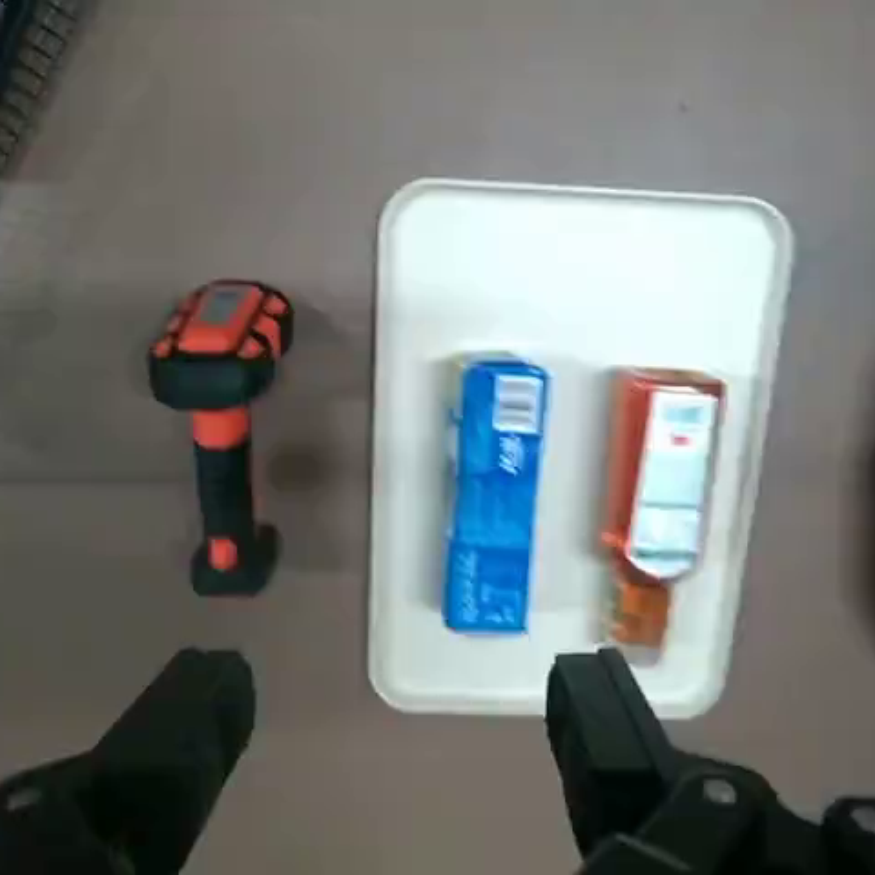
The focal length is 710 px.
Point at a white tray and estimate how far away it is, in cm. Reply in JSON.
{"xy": [587, 272], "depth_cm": 46.5}
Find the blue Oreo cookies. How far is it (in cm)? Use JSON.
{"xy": [491, 493], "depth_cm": 44.2}
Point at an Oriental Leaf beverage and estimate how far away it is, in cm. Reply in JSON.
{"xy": [660, 502], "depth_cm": 44.0}
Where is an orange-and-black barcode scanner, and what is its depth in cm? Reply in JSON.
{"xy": [225, 427], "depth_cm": 40.4}
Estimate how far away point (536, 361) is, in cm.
47.9
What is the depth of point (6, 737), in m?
0.55
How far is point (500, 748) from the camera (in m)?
0.55
